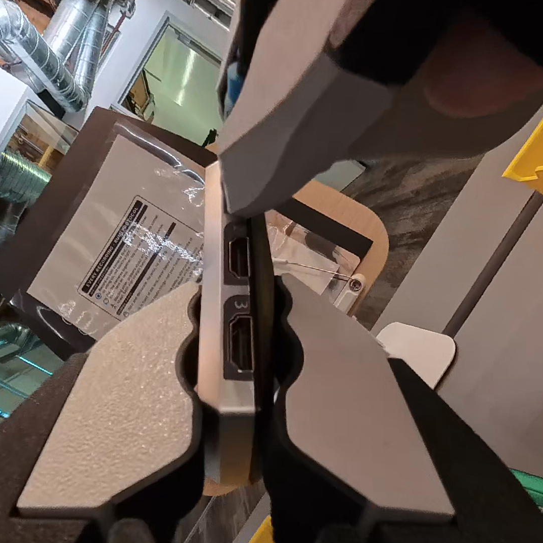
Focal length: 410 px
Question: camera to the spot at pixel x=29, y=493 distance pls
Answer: ~0.058 m

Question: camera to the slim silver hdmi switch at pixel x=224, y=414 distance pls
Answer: ~0.081 m

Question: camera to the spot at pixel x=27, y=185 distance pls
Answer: ~3.931 m

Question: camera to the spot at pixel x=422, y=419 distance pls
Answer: ~0.079 m

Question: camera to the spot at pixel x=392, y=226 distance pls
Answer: ~2.850 m

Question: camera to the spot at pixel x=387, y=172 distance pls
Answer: ~3.709 m

